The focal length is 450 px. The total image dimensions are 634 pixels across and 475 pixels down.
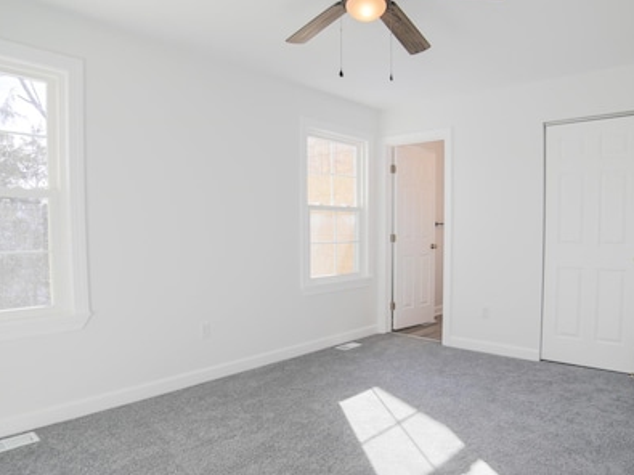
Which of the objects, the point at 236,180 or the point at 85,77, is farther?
the point at 236,180

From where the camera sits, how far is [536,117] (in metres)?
3.90

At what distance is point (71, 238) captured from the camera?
9.57 ft

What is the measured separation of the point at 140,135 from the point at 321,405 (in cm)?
221

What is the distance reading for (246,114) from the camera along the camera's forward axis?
3.82 meters

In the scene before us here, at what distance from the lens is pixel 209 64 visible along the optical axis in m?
3.57

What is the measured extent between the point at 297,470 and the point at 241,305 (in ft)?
5.85

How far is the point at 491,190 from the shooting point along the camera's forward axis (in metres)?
4.17

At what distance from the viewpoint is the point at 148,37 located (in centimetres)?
322

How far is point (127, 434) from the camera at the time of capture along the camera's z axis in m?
2.66

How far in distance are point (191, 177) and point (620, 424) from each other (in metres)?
3.33

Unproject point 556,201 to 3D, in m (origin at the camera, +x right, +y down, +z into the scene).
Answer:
(2.14, -0.32, 3.82)

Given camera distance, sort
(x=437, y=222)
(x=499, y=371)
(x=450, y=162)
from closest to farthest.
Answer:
(x=499, y=371) → (x=450, y=162) → (x=437, y=222)

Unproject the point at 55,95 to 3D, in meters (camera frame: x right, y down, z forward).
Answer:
(-1.59, -0.86, 2.94)

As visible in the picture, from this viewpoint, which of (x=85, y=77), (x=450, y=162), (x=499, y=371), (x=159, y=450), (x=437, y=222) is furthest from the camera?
(x=437, y=222)

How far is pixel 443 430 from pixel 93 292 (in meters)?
2.35

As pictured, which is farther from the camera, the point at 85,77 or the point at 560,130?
the point at 560,130

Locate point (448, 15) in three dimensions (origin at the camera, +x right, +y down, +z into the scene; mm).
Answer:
(812, -1347, 2707)

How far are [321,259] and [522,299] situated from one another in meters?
1.97

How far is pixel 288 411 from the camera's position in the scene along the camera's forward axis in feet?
9.53

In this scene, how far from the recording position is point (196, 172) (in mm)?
3497

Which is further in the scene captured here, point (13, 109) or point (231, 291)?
point (231, 291)

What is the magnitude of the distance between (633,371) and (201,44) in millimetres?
4197
